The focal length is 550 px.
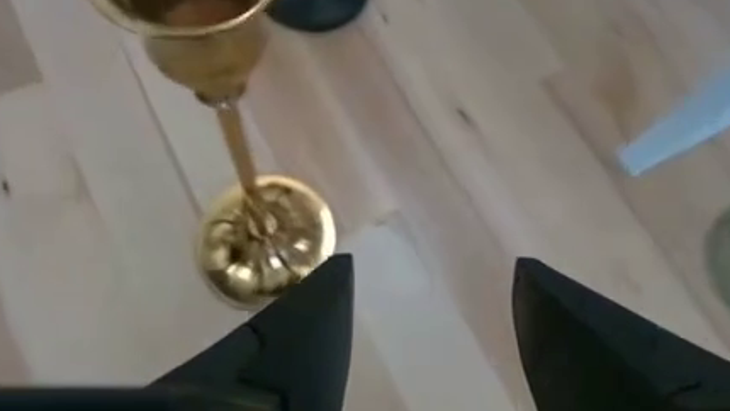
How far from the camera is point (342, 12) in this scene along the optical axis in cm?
30.7

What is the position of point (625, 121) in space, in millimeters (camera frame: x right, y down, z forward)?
(149, -48, 309)

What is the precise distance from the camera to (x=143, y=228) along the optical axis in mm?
271

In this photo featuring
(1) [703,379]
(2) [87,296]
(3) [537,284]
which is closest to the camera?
(1) [703,379]

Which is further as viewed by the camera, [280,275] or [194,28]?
[280,275]

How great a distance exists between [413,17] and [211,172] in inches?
5.70

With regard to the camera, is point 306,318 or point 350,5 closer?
point 306,318

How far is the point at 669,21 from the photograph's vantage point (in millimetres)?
332

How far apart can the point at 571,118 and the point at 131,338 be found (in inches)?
9.96

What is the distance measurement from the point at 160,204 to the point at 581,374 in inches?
9.42

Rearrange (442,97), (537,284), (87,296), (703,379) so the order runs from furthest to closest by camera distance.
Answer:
(442,97), (87,296), (537,284), (703,379)

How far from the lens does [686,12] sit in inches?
13.20

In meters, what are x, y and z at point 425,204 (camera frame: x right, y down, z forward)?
(0.031, -0.001, 0.285)

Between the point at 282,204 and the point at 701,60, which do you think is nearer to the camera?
the point at 282,204

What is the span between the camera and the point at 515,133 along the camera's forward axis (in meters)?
0.301

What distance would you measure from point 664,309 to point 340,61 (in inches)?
8.48

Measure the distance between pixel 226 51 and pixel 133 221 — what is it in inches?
7.74

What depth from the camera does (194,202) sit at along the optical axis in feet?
0.906

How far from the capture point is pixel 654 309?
0.279 metres

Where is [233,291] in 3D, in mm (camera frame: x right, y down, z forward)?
(-61, 40, 262)

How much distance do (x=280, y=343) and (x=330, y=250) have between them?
0.669ft

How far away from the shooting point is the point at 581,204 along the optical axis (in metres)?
0.293

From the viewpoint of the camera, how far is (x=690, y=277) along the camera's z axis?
0.286 metres
